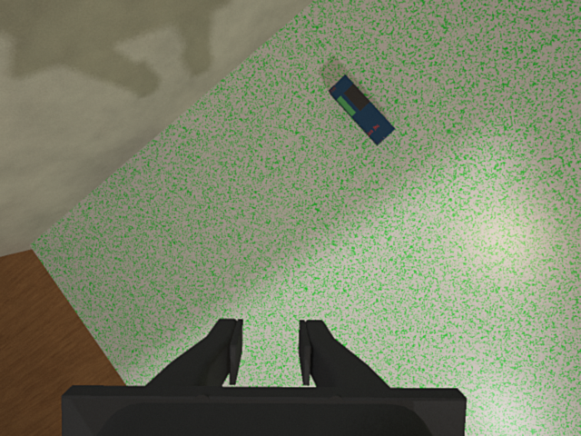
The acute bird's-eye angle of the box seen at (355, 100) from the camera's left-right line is 47°.
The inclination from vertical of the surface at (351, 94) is 90°.
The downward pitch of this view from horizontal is 76°.
